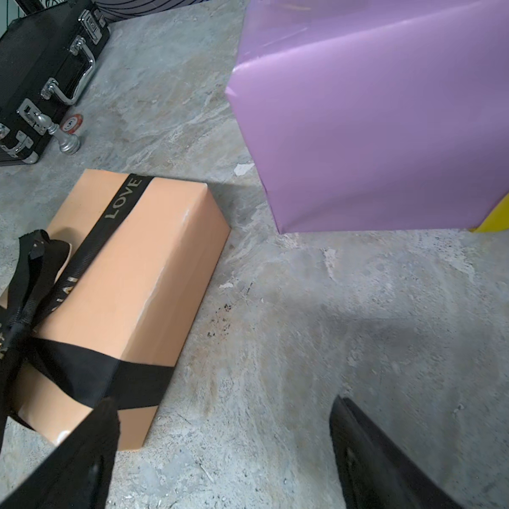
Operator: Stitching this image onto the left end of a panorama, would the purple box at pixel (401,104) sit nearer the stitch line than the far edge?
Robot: Yes.
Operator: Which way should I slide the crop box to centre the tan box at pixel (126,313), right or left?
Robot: Left.
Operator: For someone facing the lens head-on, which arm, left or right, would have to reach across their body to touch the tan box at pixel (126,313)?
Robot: Left.
